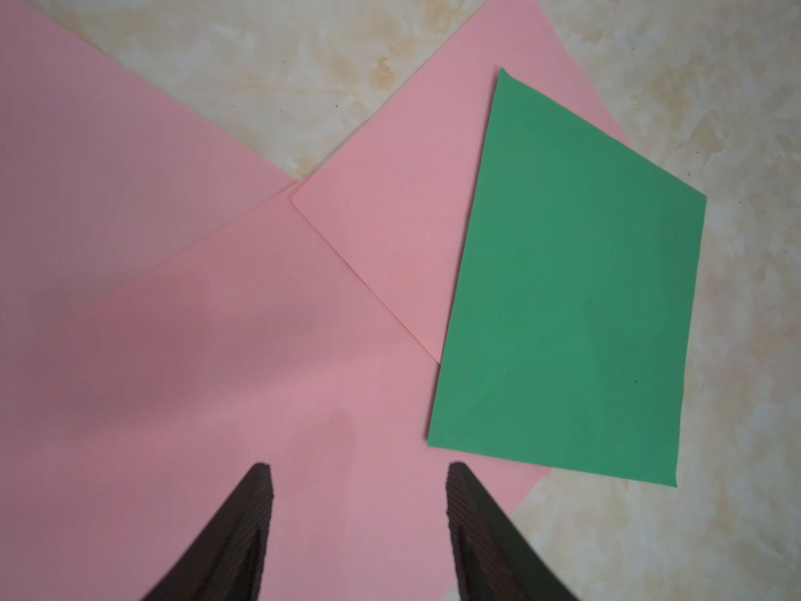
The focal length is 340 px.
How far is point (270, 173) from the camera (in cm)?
14.3
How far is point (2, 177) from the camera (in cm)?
11.4
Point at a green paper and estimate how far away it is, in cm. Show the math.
Position in the image: (561, 386)
Endpoints: (551, 465), (608, 136)
Apparent size = sqrt((608 - 551)^2 + (465 - 136)^2) = 334 px
True size: about 18.9 cm
Depth = focal length * true size / apparent size = 340 * 18.9 / 334 = 19.2 cm
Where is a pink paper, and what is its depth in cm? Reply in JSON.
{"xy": [387, 201], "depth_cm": 16.0}
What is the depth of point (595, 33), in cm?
21.4
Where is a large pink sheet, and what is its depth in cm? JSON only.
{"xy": [63, 474], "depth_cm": 11.5}
